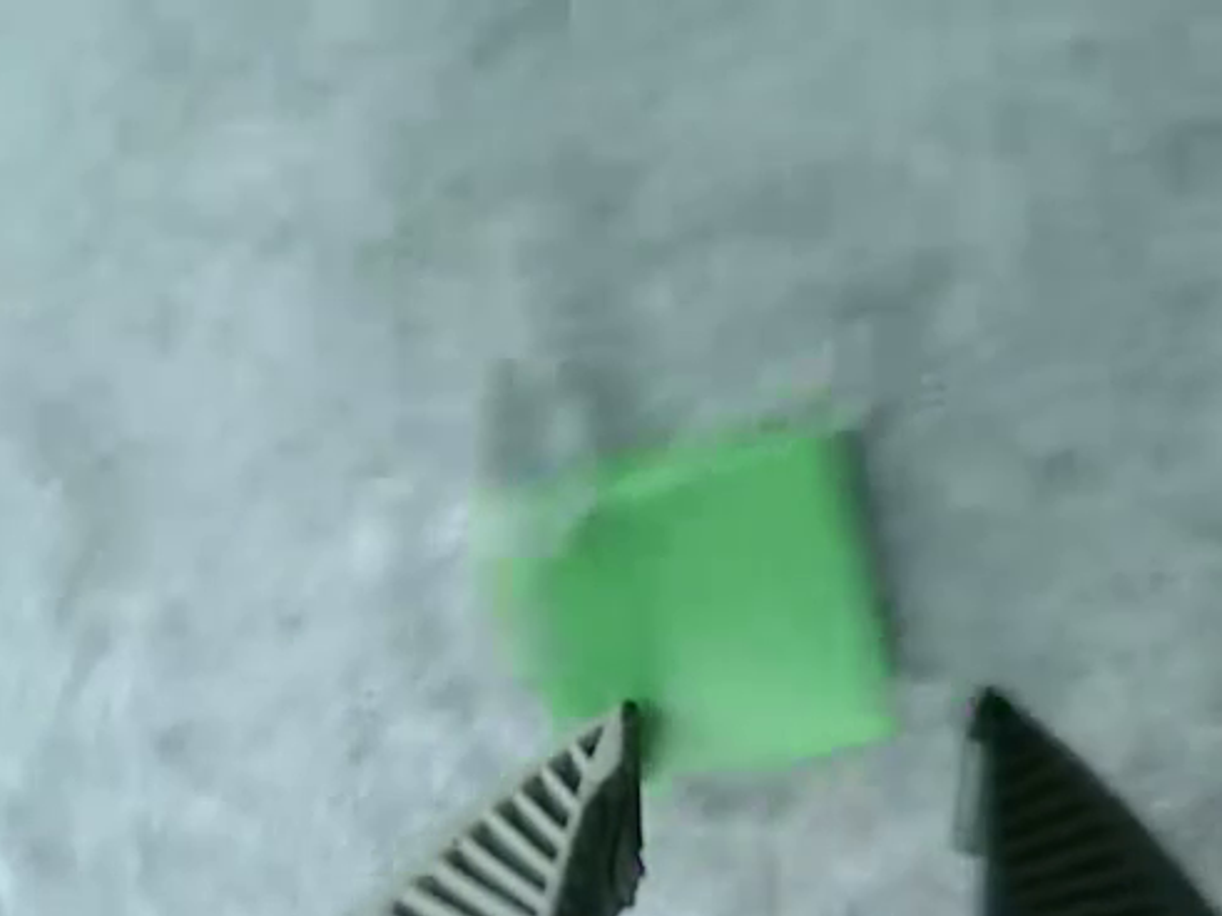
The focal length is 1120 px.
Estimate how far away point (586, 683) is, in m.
0.12
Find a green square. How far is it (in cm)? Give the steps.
Location: (705, 601)
Endpoints: (504, 640), (877, 578)
Size in the image = √((877 − 504)² + (640 − 578)²) = 378 px
True size ≈ 4.0 cm
Depth = focal length × true size ÷ size in the image = 1120 × 4.0 ÷ 378 = 11.9 cm
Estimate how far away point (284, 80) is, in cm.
9.5
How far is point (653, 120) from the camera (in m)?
0.10
